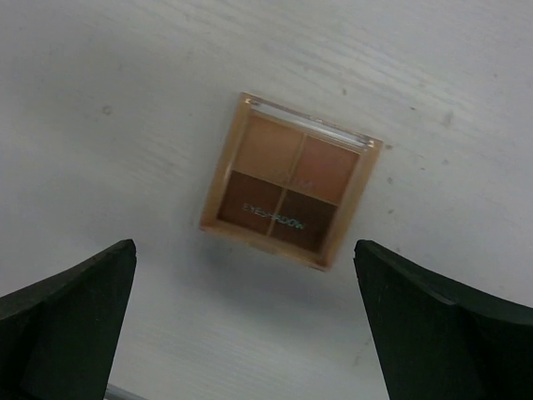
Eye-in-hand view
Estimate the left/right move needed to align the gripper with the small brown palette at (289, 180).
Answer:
right: 2.2 centimetres
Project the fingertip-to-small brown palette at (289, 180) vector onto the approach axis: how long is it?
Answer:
3.9 centimetres
